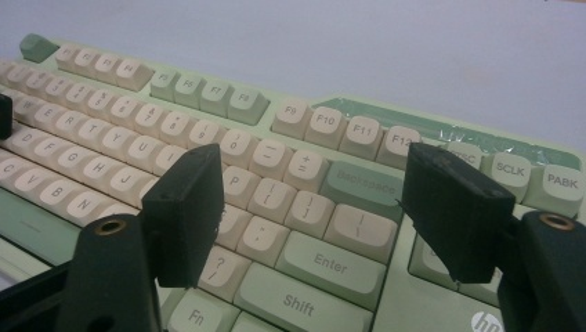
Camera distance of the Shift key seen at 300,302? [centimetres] About 10.9 cm.
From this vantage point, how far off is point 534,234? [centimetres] 6.0 cm, roughly.
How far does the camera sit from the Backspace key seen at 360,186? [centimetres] Close to 13.0 cm.
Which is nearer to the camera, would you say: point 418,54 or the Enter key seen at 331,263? The closer one is the Enter key seen at 331,263.
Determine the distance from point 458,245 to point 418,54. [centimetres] I get 20.6 cm.
